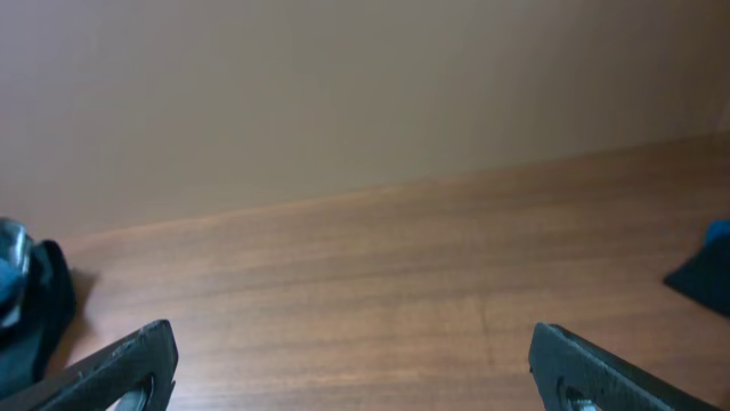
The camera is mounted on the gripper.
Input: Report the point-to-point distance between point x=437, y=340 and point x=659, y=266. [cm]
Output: I get 26.8cm.
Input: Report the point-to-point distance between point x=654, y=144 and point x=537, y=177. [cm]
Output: I get 21.2cm.
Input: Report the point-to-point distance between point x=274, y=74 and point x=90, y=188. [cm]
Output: I get 43.7cm.
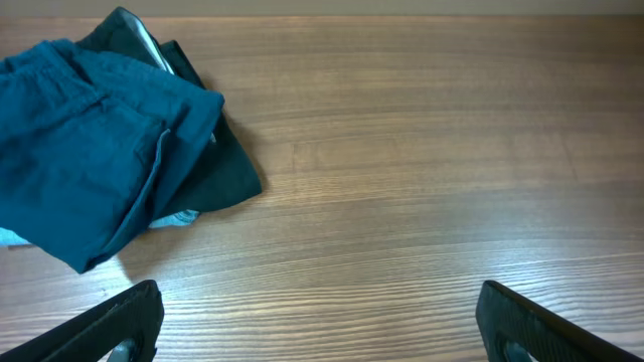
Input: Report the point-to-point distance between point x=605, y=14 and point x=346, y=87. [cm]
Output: I get 62.9cm.
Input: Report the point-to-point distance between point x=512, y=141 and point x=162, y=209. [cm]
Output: I get 56.2cm.
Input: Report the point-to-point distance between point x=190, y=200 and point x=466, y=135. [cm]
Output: I get 45.1cm.
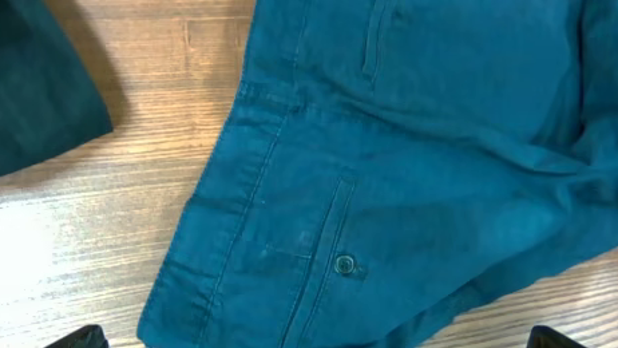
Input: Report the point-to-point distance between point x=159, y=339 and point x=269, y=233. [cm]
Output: I get 10.1cm.
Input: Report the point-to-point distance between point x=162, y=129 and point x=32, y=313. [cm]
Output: I get 14.4cm.
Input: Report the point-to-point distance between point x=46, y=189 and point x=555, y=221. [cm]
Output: I get 39.2cm.
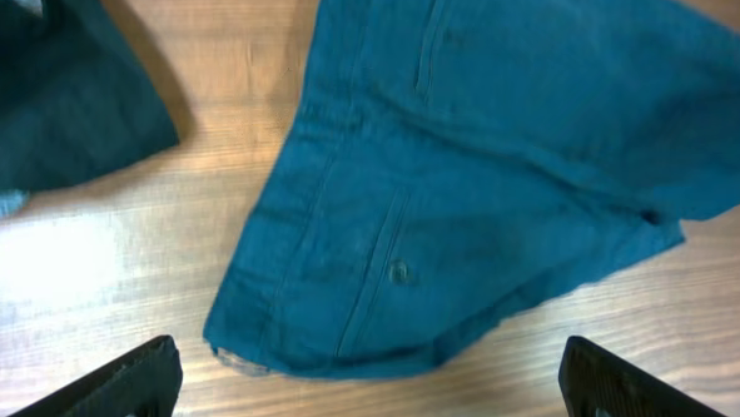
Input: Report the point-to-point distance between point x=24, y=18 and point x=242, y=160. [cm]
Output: I get 14.0cm.
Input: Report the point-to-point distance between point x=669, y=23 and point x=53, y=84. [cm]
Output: I get 53.5cm.
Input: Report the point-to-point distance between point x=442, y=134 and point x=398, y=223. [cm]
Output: I get 8.3cm.
